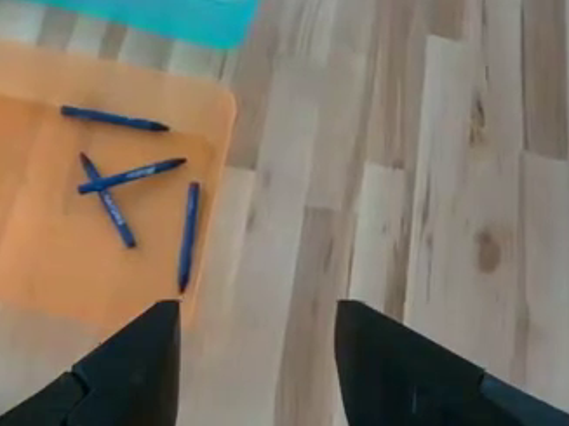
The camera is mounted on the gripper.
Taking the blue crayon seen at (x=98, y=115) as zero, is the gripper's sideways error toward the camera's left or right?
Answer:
right
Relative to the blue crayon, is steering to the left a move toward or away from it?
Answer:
toward
